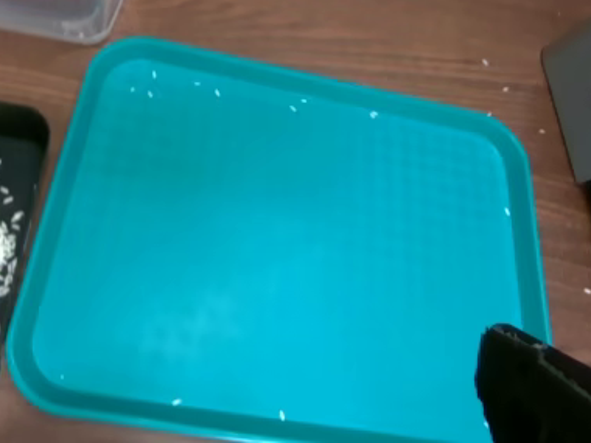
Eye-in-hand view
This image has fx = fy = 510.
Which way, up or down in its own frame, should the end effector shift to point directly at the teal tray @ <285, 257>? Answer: You'd move down.
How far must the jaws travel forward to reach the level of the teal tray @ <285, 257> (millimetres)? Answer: Roughly 259 mm ahead of the tips.
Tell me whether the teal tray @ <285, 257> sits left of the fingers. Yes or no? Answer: No.
